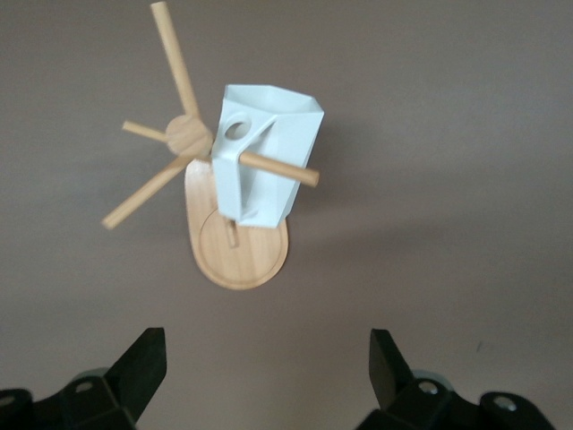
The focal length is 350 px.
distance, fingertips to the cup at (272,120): 15.3cm.
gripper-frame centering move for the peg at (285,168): 0.8cm right, 8.9cm up.
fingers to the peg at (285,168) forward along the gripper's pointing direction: 6.9cm.
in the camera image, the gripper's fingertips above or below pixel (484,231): Below.
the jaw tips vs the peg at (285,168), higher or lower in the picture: Lower.
